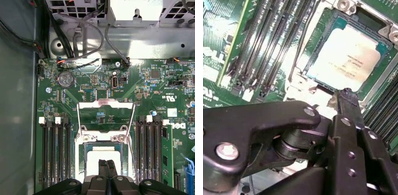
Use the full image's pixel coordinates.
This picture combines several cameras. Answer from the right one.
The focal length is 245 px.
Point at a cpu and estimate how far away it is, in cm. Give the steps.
Pixel: (350, 58)
Edge pixels: (331, 85), (362, 33)
Size in the image = √((362 − 331)² + (85 − 33)²) = 61 px
Physical size ≈ 4.8 cm
Distance = focal length × physical size / size in the image = 245 × 4.8 / 61 = 19.3 cm
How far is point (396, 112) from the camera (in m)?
0.219
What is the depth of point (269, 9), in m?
0.177
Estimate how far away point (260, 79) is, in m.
0.205
